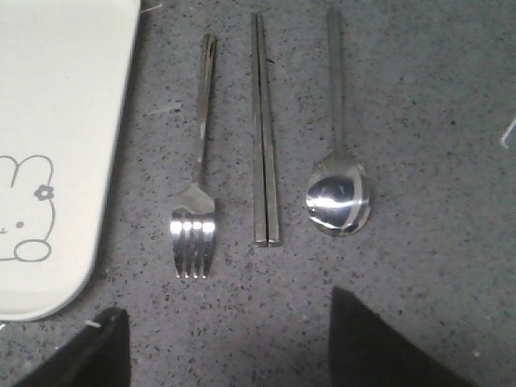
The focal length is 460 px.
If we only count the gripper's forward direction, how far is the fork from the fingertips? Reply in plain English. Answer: 155 millimetres more.
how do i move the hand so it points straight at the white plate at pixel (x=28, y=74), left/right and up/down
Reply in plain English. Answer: Move 141 millimetres to the left and 48 millimetres up to align with the white plate.
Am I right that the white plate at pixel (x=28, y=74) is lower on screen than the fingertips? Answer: No.
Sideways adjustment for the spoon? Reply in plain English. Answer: Around 64 millimetres to the right.
